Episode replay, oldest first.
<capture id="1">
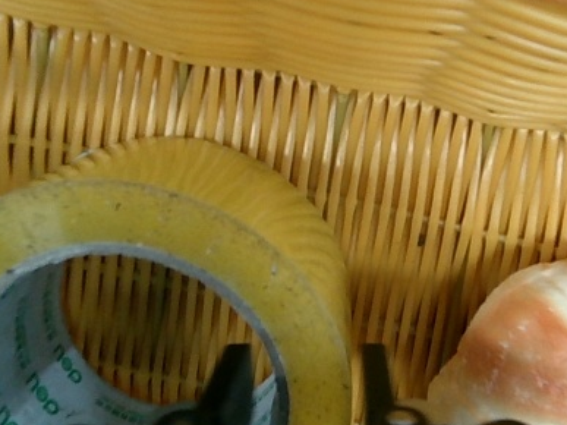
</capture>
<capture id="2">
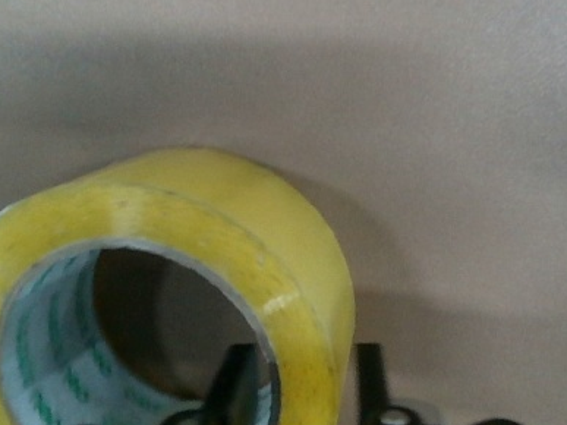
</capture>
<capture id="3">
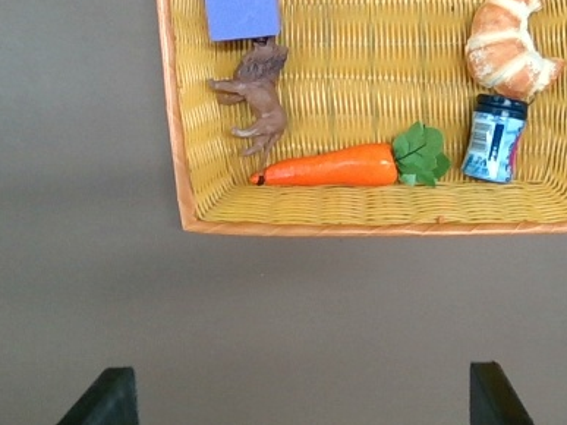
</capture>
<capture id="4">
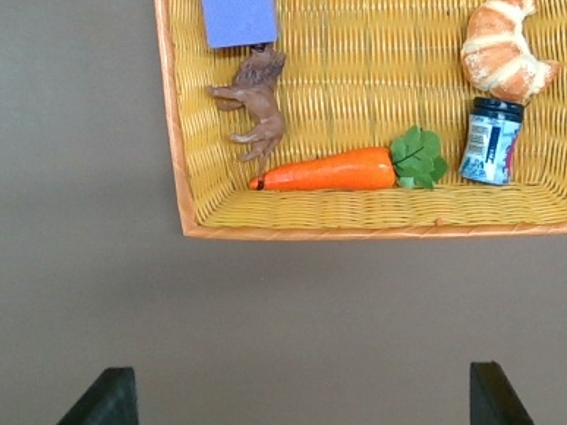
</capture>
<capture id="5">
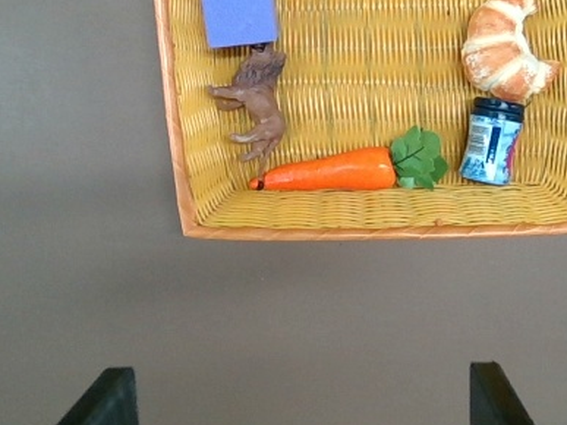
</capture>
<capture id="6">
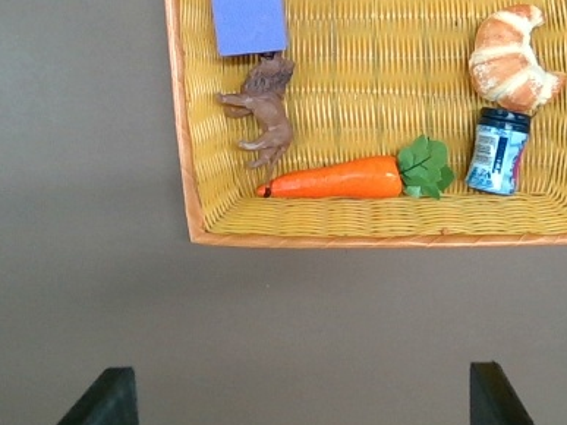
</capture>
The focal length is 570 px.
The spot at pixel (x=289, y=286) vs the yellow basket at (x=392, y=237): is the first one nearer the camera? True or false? False
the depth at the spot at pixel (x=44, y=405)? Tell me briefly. The spot at pixel (x=44, y=405) sits 66.1 centimetres from the camera.
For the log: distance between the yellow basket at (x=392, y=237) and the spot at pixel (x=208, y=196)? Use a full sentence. The distance from the yellow basket at (x=392, y=237) to the spot at pixel (x=208, y=196) is 17.4 centimetres.
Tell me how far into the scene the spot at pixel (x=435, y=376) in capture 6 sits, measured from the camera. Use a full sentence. The spot at pixel (x=435, y=376) in capture 6 has a depth from the camera of 60.1 centimetres.
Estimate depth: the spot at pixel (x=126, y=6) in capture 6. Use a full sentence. The distance from the camera to the spot at pixel (x=126, y=6) in capture 6 is 56.5 centimetres.
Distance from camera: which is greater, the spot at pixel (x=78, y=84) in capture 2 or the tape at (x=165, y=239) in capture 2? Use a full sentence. Between the spot at pixel (x=78, y=84) in capture 2 and the tape at (x=165, y=239) in capture 2, the one lying at greater depth is the spot at pixel (x=78, y=84) in capture 2.
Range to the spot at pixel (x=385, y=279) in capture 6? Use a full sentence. Measured from the camera, the spot at pixel (x=385, y=279) in capture 6 is 58.7 centimetres away.
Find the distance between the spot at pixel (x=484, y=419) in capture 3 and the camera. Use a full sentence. Seen from the camera, the spot at pixel (x=484, y=419) in capture 3 lies at a depth of 13.3 centimetres.
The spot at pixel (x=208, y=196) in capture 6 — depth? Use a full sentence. The spot at pixel (x=208, y=196) in capture 6 appears at a camera distance of 53.9 centimetres.
